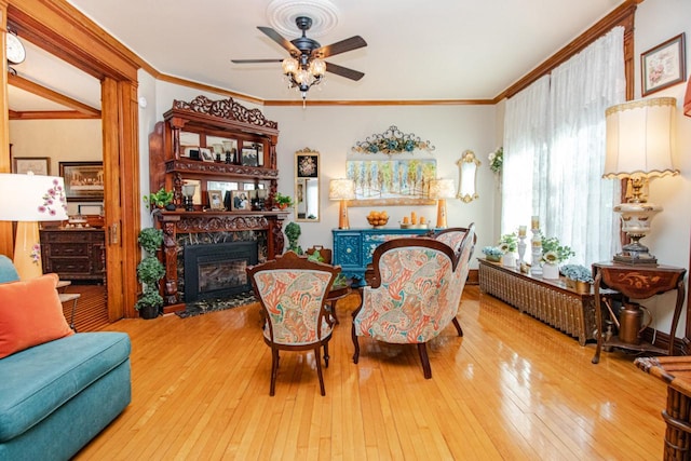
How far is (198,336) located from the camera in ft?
11.5

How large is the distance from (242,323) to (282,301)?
188cm

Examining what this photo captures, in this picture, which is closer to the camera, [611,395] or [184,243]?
[611,395]

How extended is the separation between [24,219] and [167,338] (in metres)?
1.71

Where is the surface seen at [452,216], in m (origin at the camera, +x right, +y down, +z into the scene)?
(1.83, -0.24, 5.81)

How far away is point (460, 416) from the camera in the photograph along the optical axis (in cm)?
211

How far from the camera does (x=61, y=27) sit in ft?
9.80

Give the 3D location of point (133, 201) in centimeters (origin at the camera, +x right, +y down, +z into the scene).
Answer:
(-252, -35, 406)

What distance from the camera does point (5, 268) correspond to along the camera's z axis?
213cm

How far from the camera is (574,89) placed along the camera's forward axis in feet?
12.1

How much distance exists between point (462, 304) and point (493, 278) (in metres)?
0.64

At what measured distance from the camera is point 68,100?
16.7 feet

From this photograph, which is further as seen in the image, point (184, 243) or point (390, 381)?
point (184, 243)

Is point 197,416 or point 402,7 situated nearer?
point 197,416

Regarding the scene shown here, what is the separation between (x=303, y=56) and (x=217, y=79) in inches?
97.2

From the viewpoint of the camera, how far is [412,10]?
3.08 m

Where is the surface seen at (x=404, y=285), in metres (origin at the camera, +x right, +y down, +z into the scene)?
(0.44, 0.42, 2.58)

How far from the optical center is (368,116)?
5734mm

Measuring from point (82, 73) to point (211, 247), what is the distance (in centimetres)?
265

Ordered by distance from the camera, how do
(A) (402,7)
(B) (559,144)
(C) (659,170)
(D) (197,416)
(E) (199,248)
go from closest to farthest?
(D) (197,416)
(C) (659,170)
(A) (402,7)
(B) (559,144)
(E) (199,248)

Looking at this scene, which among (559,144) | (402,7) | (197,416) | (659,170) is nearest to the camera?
(197,416)

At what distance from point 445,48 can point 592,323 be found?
10.5 ft

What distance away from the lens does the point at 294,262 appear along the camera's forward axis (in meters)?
2.24
